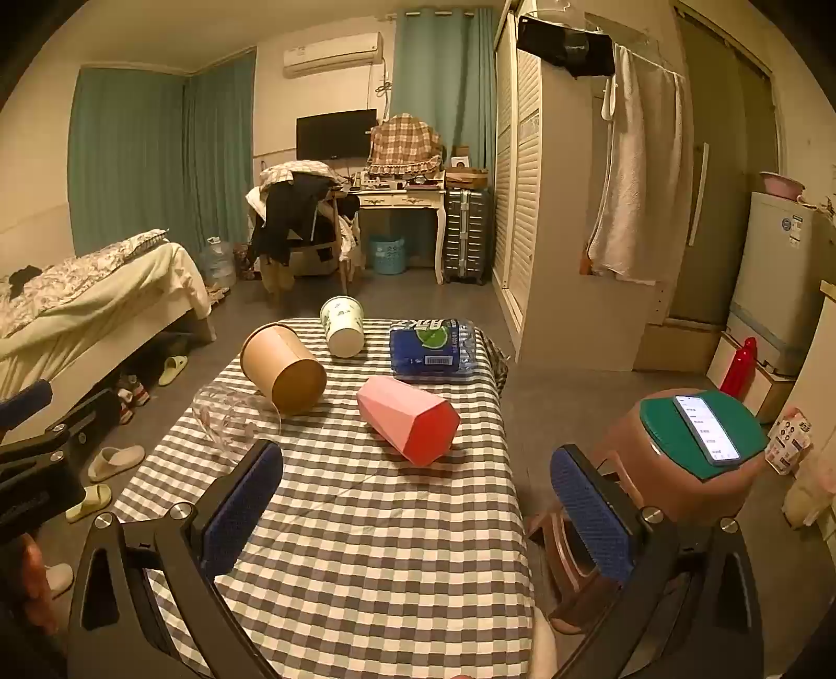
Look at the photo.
In the photo, the brown paper cup at <277, 361> appears, relative to the blue packet, more to the left.
camera-frame move from the blue packet at <442, 345> to the white printed paper cup at <340, 314>: 14.5 centimetres to the left, 4.7 centimetres up and 6.3 centimetres forward
